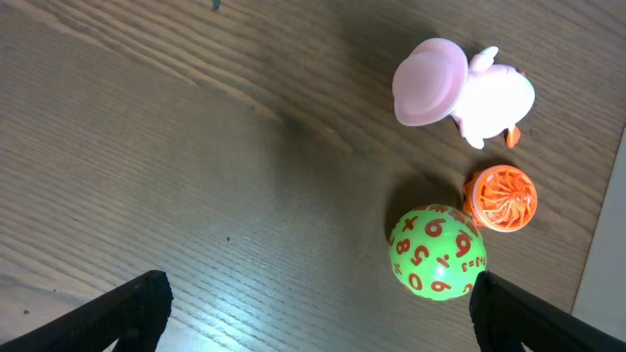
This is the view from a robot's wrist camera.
[request] Could a small leftward step, from the camera's view, help line the gripper up with the small orange ridged toy at (501, 191)?
[reply] No
[request] If the gripper's shell got scuffed by the green ball, which side, left or right in the camera's view, would the scuff most likely be on?
[reply] Right
